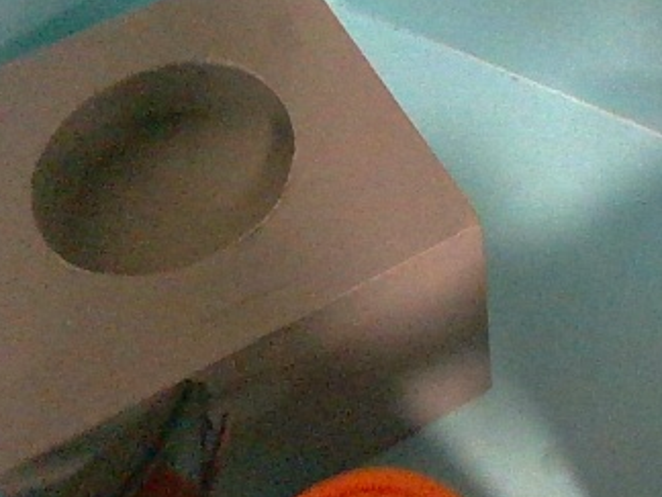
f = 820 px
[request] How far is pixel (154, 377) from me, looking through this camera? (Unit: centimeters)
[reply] 14.1
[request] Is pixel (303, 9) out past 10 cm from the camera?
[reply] Yes
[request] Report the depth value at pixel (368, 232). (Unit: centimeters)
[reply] 14.9
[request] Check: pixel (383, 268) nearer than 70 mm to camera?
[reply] No
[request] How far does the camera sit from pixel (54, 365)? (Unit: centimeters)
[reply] 14.5
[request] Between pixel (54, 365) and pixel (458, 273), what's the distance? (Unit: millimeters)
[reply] 73
